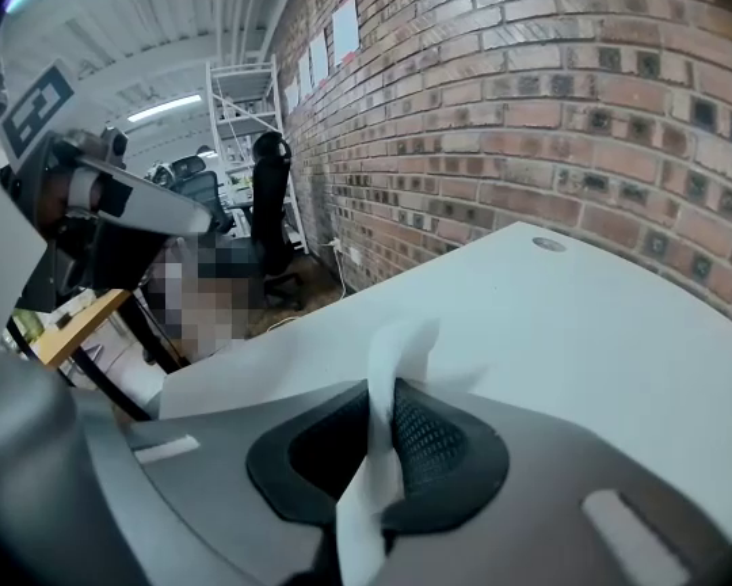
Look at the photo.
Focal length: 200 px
Prompt: Assess if the spot at (326, 124) is at a larger distance from the camera than the spot at (316, 239). Return a boolean.
Response: False

Prompt: Between the spot at (320, 227) and the spot at (483, 388), what's closest to the camera?
Response: When the spot at (320, 227) and the spot at (483, 388) are compared by distance to the camera, the closer is the spot at (483, 388).

Prompt: What's the straight distance from the spot at (503, 331) over to the spot at (326, 124)?
Response: The actual distance between the spot at (503, 331) and the spot at (326, 124) is close to 1222mm.

Prompt: Is the spot at (232, 391) less than 90mm out from the lens? Return a boolean.
Response: False

Prompt: Please determine how far apart the spot at (309, 229) and the spot at (316, 239) are.
Response: The direct distance between the spot at (309, 229) and the spot at (316, 239) works out to 172mm.

Prompt: Does the spot at (503, 331) appear closer to the camera than the spot at (309, 229) in this picture? Return a boolean.
Response: True

